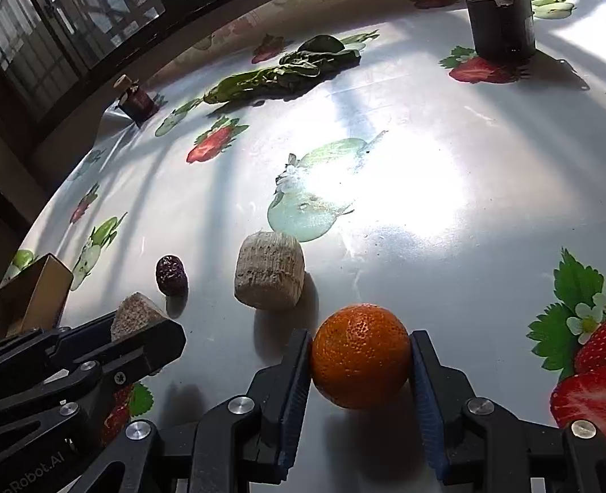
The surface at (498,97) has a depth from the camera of 200 millimetres.
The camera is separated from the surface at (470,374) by 110 millimetres.
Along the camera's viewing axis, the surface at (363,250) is 169 millimetres out.
